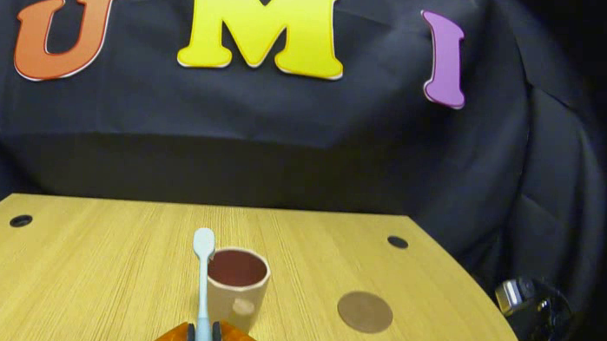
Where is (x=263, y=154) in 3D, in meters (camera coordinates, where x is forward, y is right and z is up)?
(0.558, -0.079, 0.038)

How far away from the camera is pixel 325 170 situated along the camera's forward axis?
0.609 m

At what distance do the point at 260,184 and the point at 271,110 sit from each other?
0.174 metres

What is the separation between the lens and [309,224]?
0.570m

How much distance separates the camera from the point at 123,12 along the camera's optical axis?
407mm

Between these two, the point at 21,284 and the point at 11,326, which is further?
the point at 21,284

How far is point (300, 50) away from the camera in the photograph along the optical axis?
52.3cm

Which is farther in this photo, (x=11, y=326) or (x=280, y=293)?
(x=280, y=293)

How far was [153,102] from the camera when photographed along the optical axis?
0.470m

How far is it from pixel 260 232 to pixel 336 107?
0.326 m

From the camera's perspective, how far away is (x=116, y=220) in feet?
1.384

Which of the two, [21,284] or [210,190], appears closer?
[21,284]

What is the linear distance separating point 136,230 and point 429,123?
0.691 metres

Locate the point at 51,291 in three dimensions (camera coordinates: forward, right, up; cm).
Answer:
(20.9, -30.8, -17.0)

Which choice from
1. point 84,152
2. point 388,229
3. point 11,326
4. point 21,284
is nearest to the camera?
point 11,326

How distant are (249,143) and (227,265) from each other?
32.5 cm

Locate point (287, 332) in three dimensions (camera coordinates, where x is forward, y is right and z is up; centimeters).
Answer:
(27.9, -0.4, -21.4)

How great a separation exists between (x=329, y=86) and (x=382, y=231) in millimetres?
370

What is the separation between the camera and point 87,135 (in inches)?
17.10

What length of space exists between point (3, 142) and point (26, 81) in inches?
7.00

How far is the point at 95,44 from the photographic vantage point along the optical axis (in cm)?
40.2

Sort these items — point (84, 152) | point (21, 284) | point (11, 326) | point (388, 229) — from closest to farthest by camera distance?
point (11, 326) → point (21, 284) → point (84, 152) → point (388, 229)

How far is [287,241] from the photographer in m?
0.486
